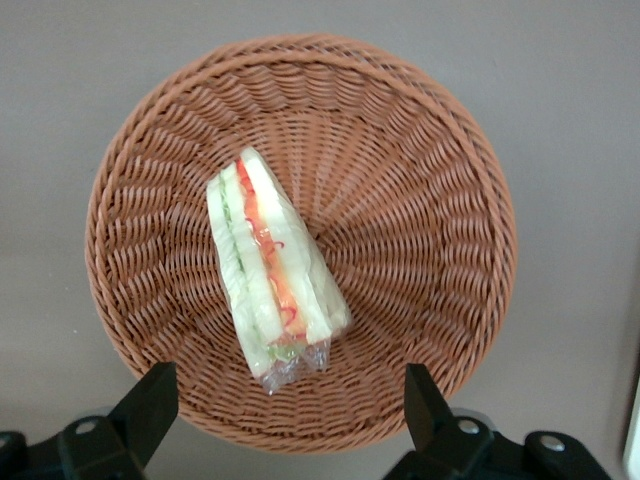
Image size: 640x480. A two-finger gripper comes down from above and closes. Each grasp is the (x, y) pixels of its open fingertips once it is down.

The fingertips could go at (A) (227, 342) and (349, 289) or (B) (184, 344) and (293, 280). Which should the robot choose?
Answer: A

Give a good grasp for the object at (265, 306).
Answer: [[216, 320], [324, 252]]

